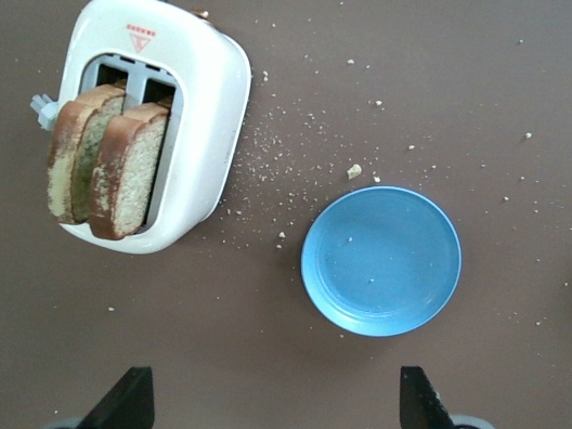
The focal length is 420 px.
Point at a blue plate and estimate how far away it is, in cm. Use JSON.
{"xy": [381, 256], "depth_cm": 53.6}
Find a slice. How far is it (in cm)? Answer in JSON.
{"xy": [131, 144], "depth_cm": 29.5}
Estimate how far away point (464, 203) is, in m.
0.522
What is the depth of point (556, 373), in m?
0.575
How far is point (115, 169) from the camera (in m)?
0.289
